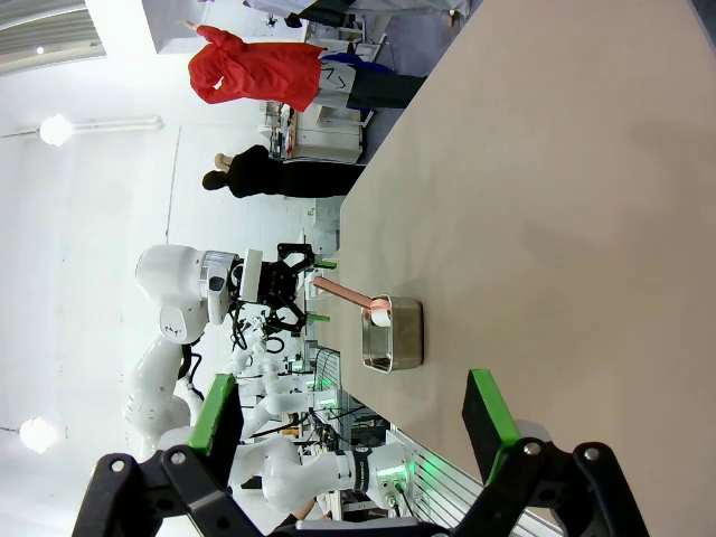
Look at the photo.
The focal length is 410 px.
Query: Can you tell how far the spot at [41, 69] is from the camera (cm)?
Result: Looking through the camera, the spot at [41, 69] is about 344 cm away.
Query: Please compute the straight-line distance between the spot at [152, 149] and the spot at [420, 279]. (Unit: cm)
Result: The 3D distance between the spot at [152, 149] and the spot at [420, 279] comes to 535 cm.
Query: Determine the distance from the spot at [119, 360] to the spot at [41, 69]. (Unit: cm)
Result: A straight line from the spot at [119, 360] to the spot at [41, 69] would be 386 cm long.
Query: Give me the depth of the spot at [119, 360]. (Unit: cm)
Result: From the lens, the spot at [119, 360] is about 436 cm away.
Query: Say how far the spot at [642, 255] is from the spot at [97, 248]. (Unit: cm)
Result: The estimated distance from the spot at [97, 248] to the spot at [642, 255] is 550 cm.
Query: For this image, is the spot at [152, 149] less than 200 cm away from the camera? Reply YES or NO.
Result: NO
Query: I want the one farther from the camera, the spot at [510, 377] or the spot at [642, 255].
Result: Of the spot at [510, 377] and the spot at [642, 255], the more remote from the camera is the spot at [510, 377].
